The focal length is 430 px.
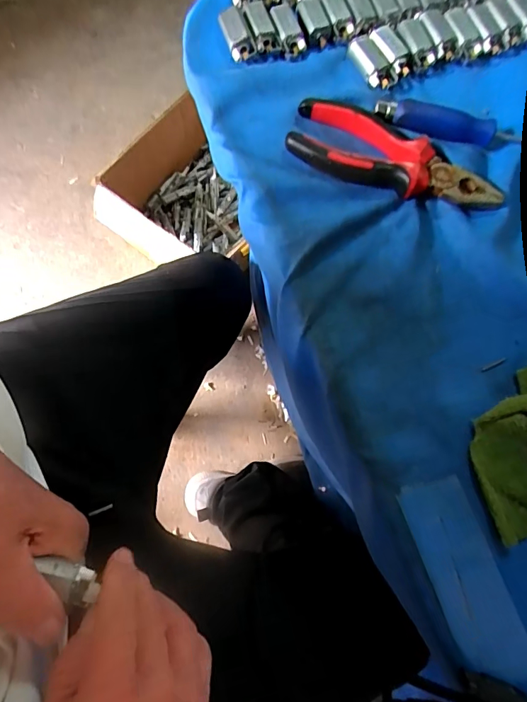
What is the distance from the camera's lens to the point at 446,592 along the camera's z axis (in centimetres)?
24.8

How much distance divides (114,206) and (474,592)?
809 mm

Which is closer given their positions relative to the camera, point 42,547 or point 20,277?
point 42,547

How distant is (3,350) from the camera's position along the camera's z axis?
0.37 meters

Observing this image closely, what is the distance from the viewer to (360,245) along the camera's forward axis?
30.3cm

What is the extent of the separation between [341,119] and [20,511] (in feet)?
1.11

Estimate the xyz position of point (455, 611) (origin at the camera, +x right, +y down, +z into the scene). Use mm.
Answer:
(110, 150, 246)

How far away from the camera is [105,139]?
1044mm

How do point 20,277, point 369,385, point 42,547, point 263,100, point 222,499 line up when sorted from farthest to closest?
point 20,277 → point 222,499 → point 263,100 → point 369,385 → point 42,547

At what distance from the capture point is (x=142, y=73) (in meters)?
1.12

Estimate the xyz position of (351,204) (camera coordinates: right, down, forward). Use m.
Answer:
(0.064, -0.107, 0.312)

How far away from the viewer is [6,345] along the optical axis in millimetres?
369

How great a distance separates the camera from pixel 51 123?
1.09m

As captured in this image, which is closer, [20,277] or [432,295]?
[432,295]

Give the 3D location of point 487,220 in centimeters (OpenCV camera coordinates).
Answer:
(16.3, -9.5, 31.0)

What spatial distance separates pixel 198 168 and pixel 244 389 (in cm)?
52.9

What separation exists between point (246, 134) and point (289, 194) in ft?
0.20

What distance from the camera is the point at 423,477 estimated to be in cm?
26.6

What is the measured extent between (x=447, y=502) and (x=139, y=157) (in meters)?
0.88

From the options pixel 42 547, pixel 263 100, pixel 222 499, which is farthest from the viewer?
pixel 222 499

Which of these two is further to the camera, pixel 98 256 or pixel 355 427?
pixel 98 256

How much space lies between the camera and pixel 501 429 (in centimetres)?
26.7

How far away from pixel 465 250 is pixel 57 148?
1044 millimetres
